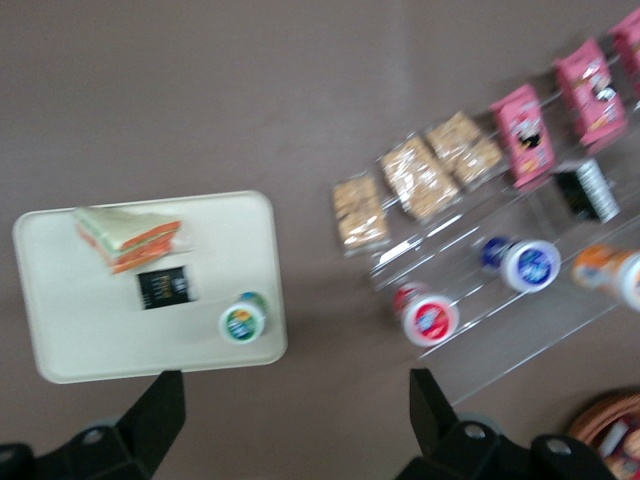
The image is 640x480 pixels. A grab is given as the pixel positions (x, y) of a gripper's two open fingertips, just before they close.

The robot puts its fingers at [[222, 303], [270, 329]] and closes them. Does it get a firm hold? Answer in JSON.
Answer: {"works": true}

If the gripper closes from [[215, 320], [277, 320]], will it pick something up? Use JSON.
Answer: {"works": true}

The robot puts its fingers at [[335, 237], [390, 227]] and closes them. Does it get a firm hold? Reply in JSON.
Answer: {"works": true}

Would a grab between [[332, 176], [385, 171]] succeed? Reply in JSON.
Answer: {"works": false, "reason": "slips"}

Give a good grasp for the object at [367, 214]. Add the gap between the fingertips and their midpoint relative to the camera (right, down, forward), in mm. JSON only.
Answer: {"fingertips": [[330, 218], [387, 207]], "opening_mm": 84, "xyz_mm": [50, -40, 555]}

